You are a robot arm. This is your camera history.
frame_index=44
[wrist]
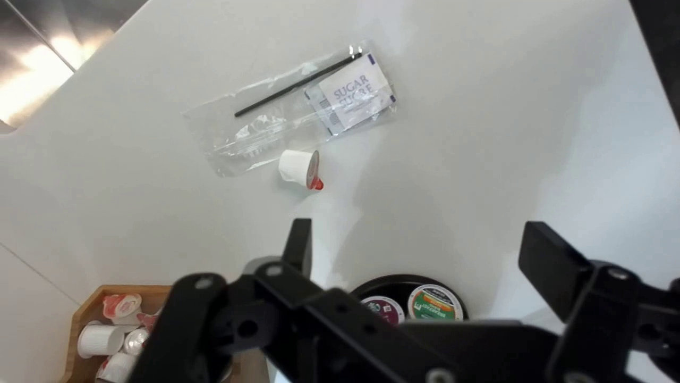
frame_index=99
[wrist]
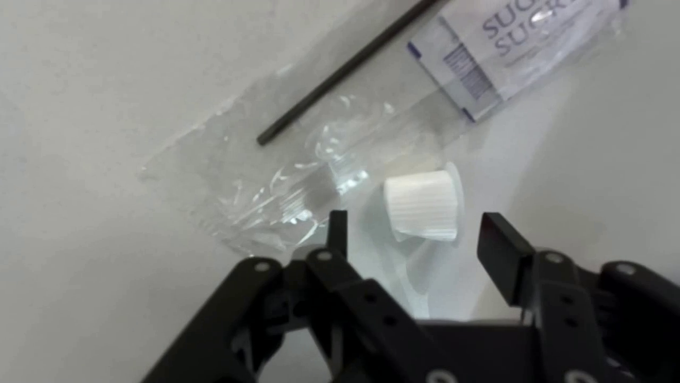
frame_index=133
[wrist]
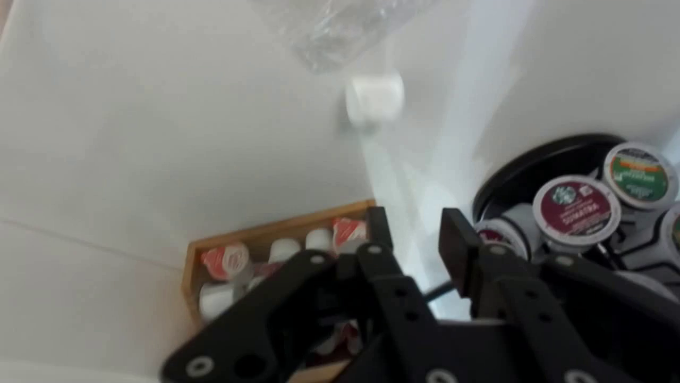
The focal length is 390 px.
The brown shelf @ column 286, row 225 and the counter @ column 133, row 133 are 5.4 inches apart.
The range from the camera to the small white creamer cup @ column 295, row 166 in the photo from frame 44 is 12.8 inches.
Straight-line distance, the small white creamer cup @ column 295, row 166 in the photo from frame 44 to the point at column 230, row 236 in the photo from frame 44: 4.6 inches.
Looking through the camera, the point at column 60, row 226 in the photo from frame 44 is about 15.5 inches away.
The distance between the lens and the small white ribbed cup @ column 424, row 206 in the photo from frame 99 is 5.9 inches.
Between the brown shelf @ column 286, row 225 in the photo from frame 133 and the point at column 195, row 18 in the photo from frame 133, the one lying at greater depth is the brown shelf @ column 286, row 225 in the photo from frame 133.
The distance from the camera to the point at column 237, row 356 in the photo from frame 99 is 3.5 inches.
